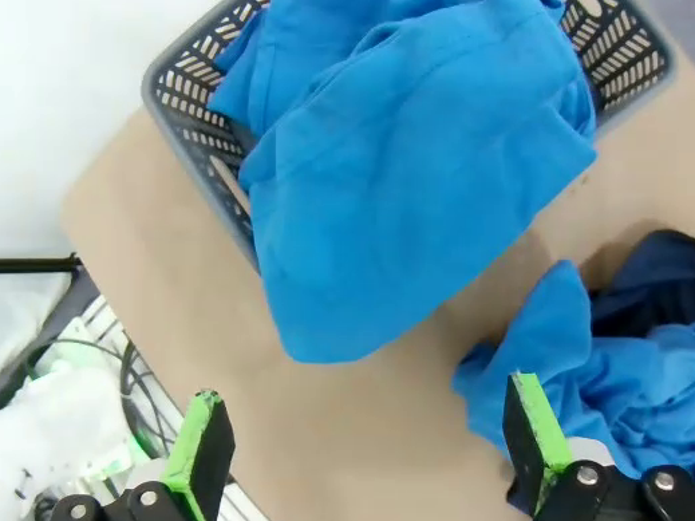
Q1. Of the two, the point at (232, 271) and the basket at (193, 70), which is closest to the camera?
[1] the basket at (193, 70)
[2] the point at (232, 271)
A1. [1] the basket at (193, 70)

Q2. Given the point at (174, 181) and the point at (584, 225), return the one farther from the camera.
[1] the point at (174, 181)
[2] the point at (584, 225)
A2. [1] the point at (174, 181)

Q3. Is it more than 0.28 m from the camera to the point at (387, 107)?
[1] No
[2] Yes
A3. [1] No

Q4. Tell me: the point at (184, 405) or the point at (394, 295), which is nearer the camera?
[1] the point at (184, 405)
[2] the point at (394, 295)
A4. [2] the point at (394, 295)

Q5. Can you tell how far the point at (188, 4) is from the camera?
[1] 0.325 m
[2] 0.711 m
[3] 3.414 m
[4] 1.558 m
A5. [2] 0.711 m

